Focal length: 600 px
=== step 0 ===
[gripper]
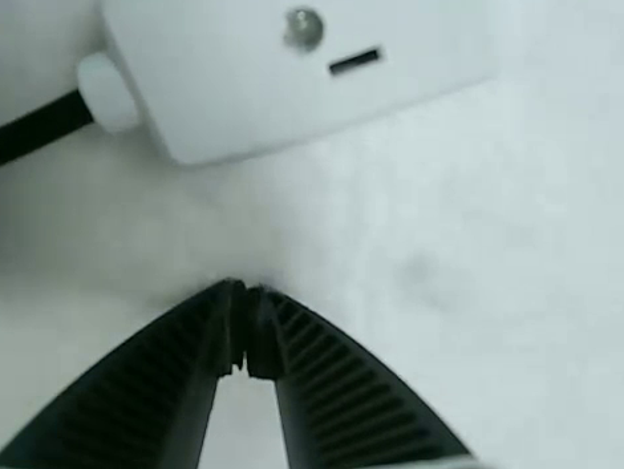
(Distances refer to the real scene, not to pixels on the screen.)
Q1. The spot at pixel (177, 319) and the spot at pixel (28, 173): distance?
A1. From the spot at pixel (177, 319) to the spot at pixel (28, 173) it is 3.9 cm.

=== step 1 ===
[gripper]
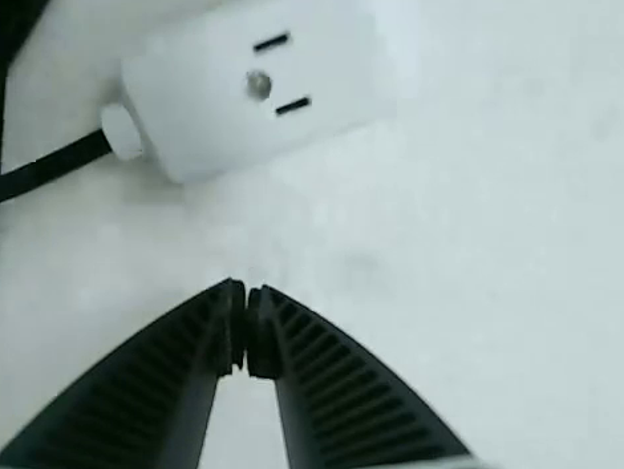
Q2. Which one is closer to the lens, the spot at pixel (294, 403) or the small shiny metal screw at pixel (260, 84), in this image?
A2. For the spot at pixel (294, 403) versus the small shiny metal screw at pixel (260, 84), closer to the camera is the spot at pixel (294, 403).

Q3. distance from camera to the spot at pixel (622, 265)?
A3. From the viewpoint of this photo, the spot at pixel (622, 265) is 16.4 cm away.

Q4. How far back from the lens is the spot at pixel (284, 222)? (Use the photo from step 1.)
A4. The spot at pixel (284, 222) is at a depth of 15.1 cm.

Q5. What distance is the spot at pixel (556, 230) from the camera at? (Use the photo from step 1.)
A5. The spot at pixel (556, 230) sits 15.9 cm from the camera.

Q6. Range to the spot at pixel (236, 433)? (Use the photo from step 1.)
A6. From where the picture was taken, the spot at pixel (236, 433) is about 17.6 cm away.

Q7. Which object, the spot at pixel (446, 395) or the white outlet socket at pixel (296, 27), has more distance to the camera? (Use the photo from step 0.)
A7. Of the spot at pixel (446, 395) and the white outlet socket at pixel (296, 27), the one with the larger depth is the spot at pixel (446, 395).

